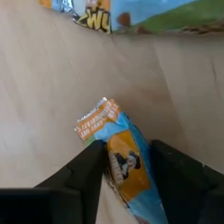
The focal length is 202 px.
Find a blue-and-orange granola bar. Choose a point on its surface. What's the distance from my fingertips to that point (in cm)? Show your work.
Where the fingertips would meet: pixel (127, 147), depth: about 10.9 cm
Blue-and-orange granola bar: pixel (122, 155), depth: about 8.9 cm
Ahead = object depth - fingertip depth = 8.9 - 10.9 = -2.0 cm
Right of the fingertips: about -0.4 cm
Down from the fingertips: about 0.0 cm
Straight-line distance = sqrt(ahead^2 + right^2 + down^2) = sqrt((-2.0)^2 + (-0.4)^2 + 0.0^2) = 2.0 cm
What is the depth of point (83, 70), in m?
0.104
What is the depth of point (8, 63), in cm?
12.1
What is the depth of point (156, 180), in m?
0.096
